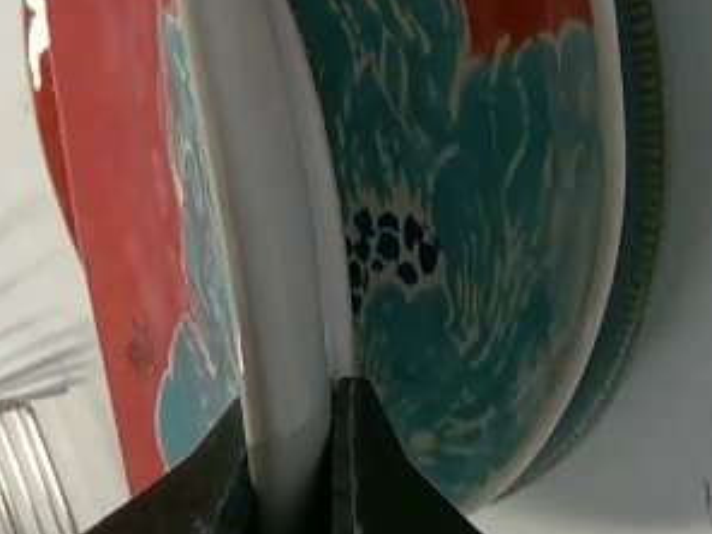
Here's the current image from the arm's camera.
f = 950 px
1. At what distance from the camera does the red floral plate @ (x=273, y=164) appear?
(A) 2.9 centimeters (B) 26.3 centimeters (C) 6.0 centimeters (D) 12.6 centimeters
D
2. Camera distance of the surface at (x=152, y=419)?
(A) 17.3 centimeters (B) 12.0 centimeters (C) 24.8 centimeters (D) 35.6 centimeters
C
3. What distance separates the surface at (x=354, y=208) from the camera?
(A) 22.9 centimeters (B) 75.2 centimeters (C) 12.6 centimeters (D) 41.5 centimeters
A
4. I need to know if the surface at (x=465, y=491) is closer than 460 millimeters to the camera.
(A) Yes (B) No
A
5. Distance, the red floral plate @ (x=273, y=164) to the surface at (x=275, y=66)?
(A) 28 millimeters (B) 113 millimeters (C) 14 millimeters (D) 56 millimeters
C
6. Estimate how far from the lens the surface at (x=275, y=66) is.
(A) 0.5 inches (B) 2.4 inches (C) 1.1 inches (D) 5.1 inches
D
